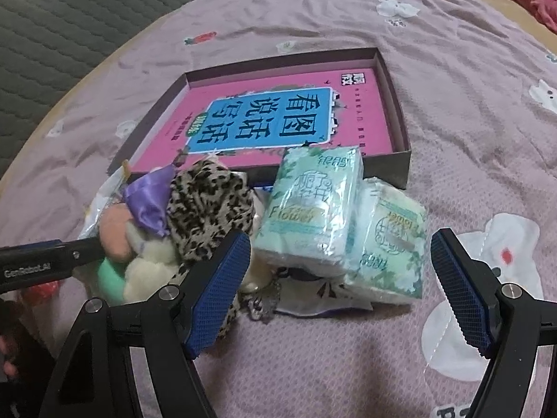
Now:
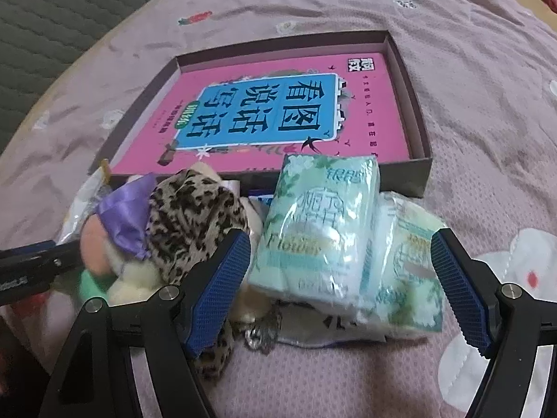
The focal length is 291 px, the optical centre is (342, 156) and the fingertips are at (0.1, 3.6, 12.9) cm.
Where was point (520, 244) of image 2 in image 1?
[495, 227]
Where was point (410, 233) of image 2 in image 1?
[389, 210]
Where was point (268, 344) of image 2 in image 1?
[269, 314]
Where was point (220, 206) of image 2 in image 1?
[231, 190]
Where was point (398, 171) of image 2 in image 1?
[381, 162]
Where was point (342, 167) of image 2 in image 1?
[330, 155]
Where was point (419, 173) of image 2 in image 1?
[401, 167]
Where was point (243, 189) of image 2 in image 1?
[249, 180]
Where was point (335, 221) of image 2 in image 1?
[325, 195]
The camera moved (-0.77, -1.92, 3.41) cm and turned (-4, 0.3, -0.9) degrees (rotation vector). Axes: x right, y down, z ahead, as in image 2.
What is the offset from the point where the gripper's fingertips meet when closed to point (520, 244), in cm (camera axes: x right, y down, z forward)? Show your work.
Match in image 1: (495, 227)
Lens distortion: too large to triangulate
Estimated depth ≈ 16.9 cm
Right of the camera ≈ 12.4 cm
Down from the camera ≈ 6.2 cm
From the fingertips = (right, down, depth) - fingertips = (12.4, 6.2, 16.9) - (0.1, 3.6, 12.9) = (12.3, 2.6, 4.0) cm
Between the fingers? no
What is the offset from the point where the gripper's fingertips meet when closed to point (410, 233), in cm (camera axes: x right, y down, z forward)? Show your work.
Match in image 1: (389, 210)
Lens distortion: small
Corrected for the turn = (389, 210) rotated by (4, -0.3, 0.9) degrees = (386, 190)
Shift in y = 190 - 233 = -43 px
Pixels from centre = 190 - 156 = 34 px
Depth = (focal length · move down - pixels from centre · move ahead) / shift = (291 · (-1.92) - 34 · 3.41) / (-43) = (-558.72 - 115.94) / (-43) = -674.66 / (-43) = 15.7 cm
Right of the camera ≈ 3.8 cm
Down from the camera ≈ 4.4 cm
From the fingertips = (right, down, depth) - fingertips = (3.8, 4.4, 15.7) - (0.1, 3.6, 12.9) = (3.7, 0.8, 2.8) cm
Between the fingers? no
